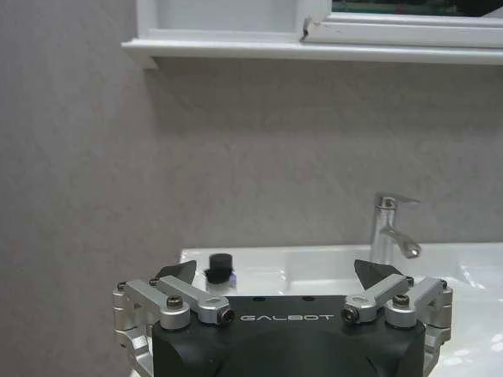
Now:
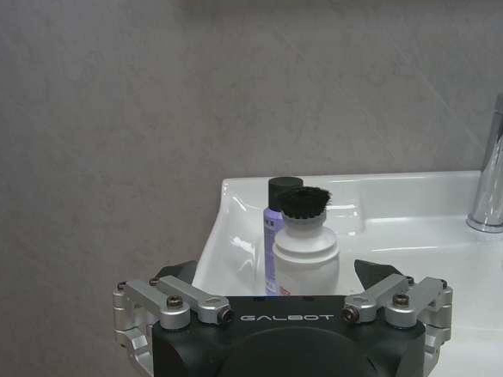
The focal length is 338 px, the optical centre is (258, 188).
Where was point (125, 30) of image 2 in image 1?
[114, 137]
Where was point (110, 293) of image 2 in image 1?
[80, 346]
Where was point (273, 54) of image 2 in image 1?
[223, 158]
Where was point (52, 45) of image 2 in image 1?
[55, 145]
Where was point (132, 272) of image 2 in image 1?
[102, 327]
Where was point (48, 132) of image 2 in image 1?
[43, 209]
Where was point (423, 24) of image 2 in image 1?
[328, 141]
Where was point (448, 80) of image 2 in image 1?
[348, 179]
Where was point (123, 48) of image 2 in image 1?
[110, 149]
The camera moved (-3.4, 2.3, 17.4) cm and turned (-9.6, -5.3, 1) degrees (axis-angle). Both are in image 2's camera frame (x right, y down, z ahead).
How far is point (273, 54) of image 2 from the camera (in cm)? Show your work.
Same point in image 1: (223, 158)
Lens distortion: small
With the camera's turn undone = (223, 158) rotated by (9.6, 5.3, -1) degrees = (253, 100)
Shift in y = 100 - 54 = 46 px
Pixels from centre = 100 - 188 = -88 px
Depth = (focal length * move down - pixels from centre * move ahead) / shift = (338 * 2.3 - (-88) * 17.4) / 46 = (777.4 - (-1531.2)) / 46 = 2308.6 / 46 = 50.2 cm
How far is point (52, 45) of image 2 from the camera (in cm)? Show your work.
Same point in image 1: (55, 145)
Lens distortion: small
With the camera's turn undone = (55, 145) rotated by (9.6, 5.3, -1) degrees = (88, 93)
Shift in y = 93 - 45 = 48 px
Pixels from centre = 93 - 188 = -95 px
Depth = (focal length * move down - pixels from centre * move ahead) / shift = (338 * 2.3 - (-95) * 17.4) / 48 = (777.4 - (-1653)) / 48 = 2430.4 / 48 = 50.6 cm
